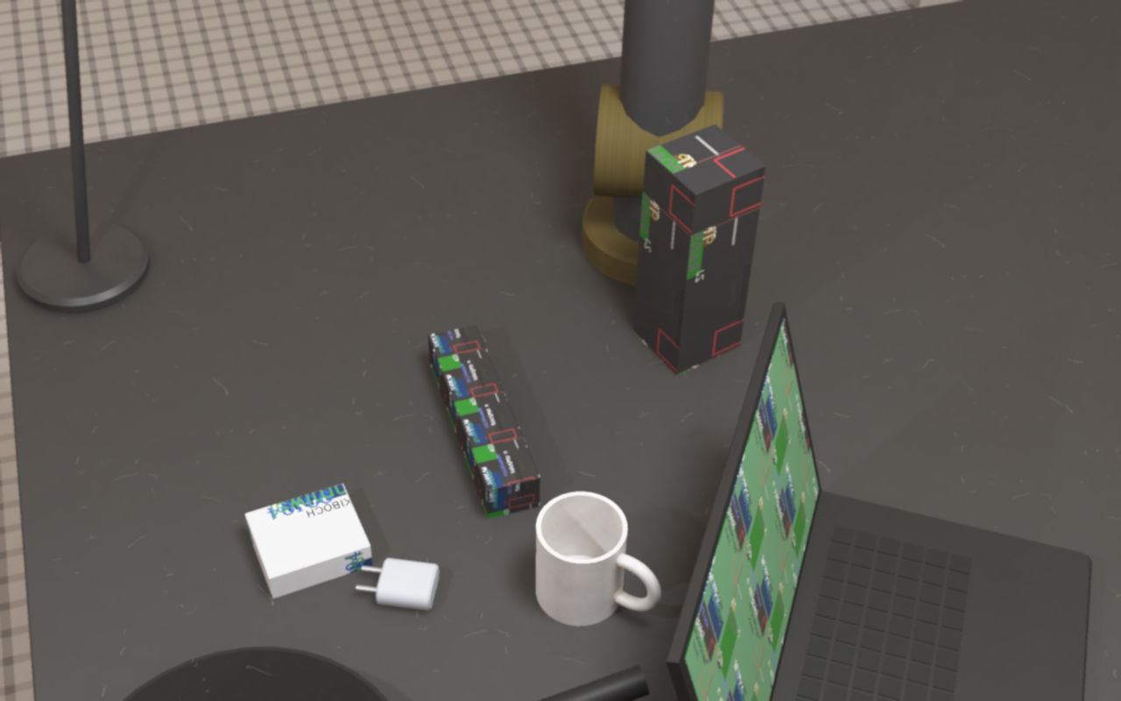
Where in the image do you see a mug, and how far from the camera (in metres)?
[591, 579], 1.105 metres

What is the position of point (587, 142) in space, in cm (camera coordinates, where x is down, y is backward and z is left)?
(-22.5, -159.6, -2.9)

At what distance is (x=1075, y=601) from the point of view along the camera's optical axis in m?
1.156

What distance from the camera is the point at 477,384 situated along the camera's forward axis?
127.8 centimetres

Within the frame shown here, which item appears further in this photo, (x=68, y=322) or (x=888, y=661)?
(x=68, y=322)

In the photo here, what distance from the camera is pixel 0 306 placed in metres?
2.647

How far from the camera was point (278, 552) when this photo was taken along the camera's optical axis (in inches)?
45.54

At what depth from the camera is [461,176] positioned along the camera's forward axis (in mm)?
1549

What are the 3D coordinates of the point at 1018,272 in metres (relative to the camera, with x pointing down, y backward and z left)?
(-0.076, -1.454, -0.452)

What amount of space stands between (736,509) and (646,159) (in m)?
0.370

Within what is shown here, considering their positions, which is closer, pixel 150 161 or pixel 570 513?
pixel 570 513

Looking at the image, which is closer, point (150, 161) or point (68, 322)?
point (68, 322)

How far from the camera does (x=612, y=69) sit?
1697 mm

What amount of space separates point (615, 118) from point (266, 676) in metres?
0.584

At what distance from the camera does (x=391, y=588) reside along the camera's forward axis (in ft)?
3.750

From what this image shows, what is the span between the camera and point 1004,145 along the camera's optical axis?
5.269 ft

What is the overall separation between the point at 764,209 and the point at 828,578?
0.478m

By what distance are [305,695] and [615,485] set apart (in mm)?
321
